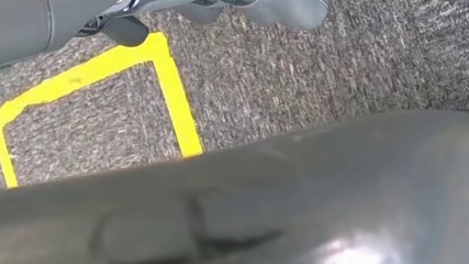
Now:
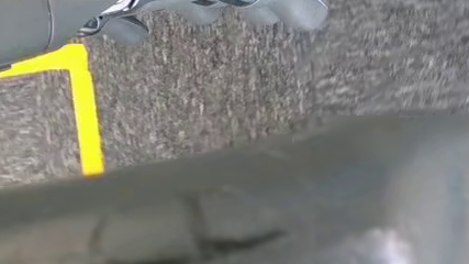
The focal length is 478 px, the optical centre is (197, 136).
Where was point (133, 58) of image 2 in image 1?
[212, 33]
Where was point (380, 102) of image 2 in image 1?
out of view
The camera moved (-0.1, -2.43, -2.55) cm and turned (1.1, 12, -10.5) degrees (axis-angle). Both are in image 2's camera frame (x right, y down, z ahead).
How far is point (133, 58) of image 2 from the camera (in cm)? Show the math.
In image 1: (212, 33)
Lens distortion: small
With the camera's turn undone = (212, 33) rotated by (-1.1, -12, 10.5) degrees = (130, 37)
Disparity in y = 37 - 58 = -21 px
Pixels from centre = 37 - 136 = -99 px
Depth = (focal length × move down - pixels from centre × move ahead) / disparity = (478 × (-2.43) - (-99) × (-2.55)) / (-21) = (-1161.54 - 252.45) / (-21) = -1413.99 / (-21) = 67.3 cm
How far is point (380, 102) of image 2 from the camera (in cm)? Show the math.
In image 1: out of view, so can't triangulate
Depth by eye ≈ 54.5 cm
